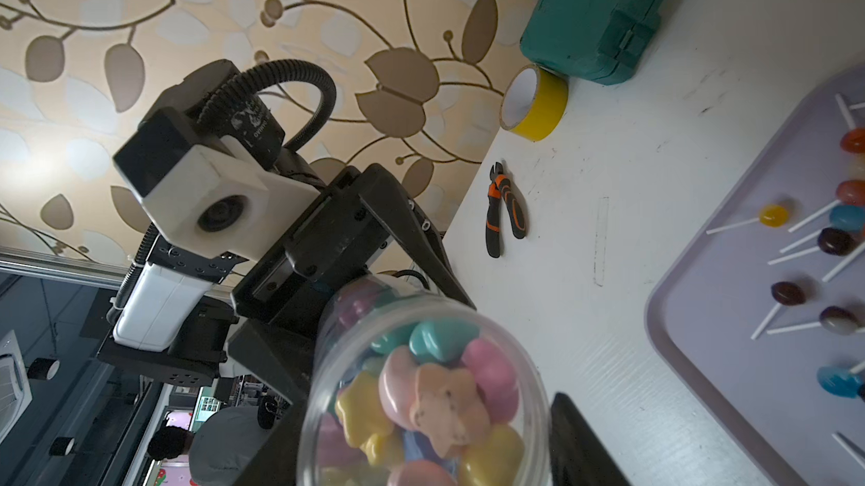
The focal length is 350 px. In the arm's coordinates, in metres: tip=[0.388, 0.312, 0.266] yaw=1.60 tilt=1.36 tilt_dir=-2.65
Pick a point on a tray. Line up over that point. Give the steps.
Tray: at (751, 379)
Going straight down, the gripper lands at: (419, 421)
Error right in the image ~ -0.027 m (as if seen from straight overhead; perspective puts the point's pixel right of the landing spot)
Error up in the image ~ 0.040 m
Image right, in the arm's axes = (cos(yaw), sin(yaw)) = (cos(1.60), sin(1.60)) = (-0.029, 1.000)
Image up, in the arm's axes = (-sin(yaw), cos(yaw)) = (-1.000, -0.029)
Move = error right * image right + error up * image up = -0.027 * (-0.029, 1.000) + 0.040 * (-1.000, -0.029) = (-0.039, -0.028) m
Target = tip + move = (0.388, 0.312) + (-0.039, -0.028) = (0.349, 0.284) m
Length of the move = sqrt((-0.039)**2 + (-0.028)**2) = 0.048 m
Lined up before moving (within 0.02 m)? 0.048 >= 0.02, so no
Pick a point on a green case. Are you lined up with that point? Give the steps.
Green case: at (592, 25)
Going straight down, the gripper lands at: (419, 421)
Error right in the image ~ 0.003 m
Error up in the image ~ 0.358 m
Image right, in the arm's axes = (cos(yaw), sin(yaw)) = (cos(1.60), sin(1.60)) = (-0.029, 1.000)
Image up, in the arm's axes = (-sin(yaw), cos(yaw)) = (-1.000, -0.029)
Move = error right * image right + error up * image up = 0.003 * (-0.029, 1.000) + 0.358 * (-1.000, -0.029) = (-0.358, -0.007) m
Target = tip + move = (0.388, 0.312) + (-0.358, -0.007) = (0.030, 0.305) m
Length of the move = sqrt((-0.358)**2 + (-0.007)**2) = 0.358 m
Lined up (within 0.02 m)? 0.358 >= 0.02, so no
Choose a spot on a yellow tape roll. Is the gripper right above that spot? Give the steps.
Yellow tape roll: at (534, 104)
Going straight down, the gripper lands at: (419, 421)
Error right in the image ~ -0.099 m (as if seen from straight overhead; perspective puts the point's pixel right of the landing spot)
Error up in the image ~ 0.365 m
Image right, in the arm's axes = (cos(yaw), sin(yaw)) = (cos(1.60), sin(1.60)) = (-0.029, 1.000)
Image up, in the arm's axes = (-sin(yaw), cos(yaw)) = (-1.000, -0.029)
Move = error right * image right + error up * image up = -0.099 * (-0.029, 1.000) + 0.365 * (-1.000, -0.029) = (-0.362, -0.110) m
Target = tip + move = (0.388, 0.312) + (-0.362, -0.110) = (0.026, 0.202) m
Length of the move = sqrt((-0.362)**2 + (-0.110)**2) = 0.378 m
Lined up (within 0.02 m)? 0.378 >= 0.02, so no
